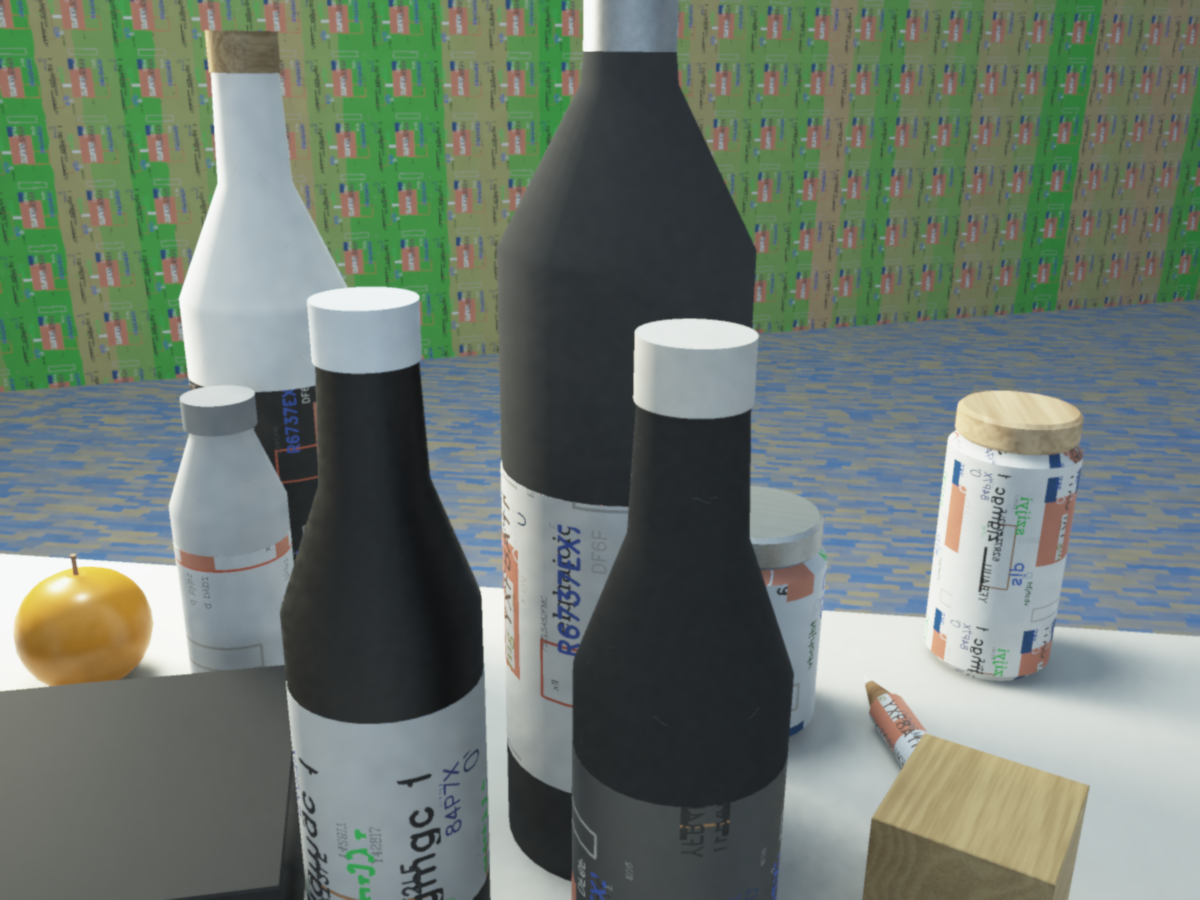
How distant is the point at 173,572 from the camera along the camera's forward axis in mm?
663

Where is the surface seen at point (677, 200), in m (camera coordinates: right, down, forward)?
(0.024, -0.077, 0.345)

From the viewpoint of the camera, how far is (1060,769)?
49.0 cm

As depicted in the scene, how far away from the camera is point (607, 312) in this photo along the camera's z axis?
34.4 cm

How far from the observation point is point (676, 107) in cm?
35.2

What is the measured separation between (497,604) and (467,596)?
305 millimetres

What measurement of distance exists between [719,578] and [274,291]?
291 mm

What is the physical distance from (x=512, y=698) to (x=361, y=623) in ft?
0.407

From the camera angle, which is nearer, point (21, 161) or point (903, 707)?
point (903, 707)

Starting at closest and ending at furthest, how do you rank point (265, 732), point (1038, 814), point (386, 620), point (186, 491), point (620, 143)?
point (386, 620) < point (620, 143) < point (1038, 814) < point (265, 732) < point (186, 491)

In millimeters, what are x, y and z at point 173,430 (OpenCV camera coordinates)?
(-1094, -50, 2862)

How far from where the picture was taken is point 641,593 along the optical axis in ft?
0.919

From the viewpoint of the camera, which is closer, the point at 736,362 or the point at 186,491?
the point at 736,362

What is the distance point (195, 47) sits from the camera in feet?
9.965

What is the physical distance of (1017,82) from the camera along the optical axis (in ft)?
12.838

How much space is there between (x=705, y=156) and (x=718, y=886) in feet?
0.717

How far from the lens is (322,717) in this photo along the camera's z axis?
12.59 inches
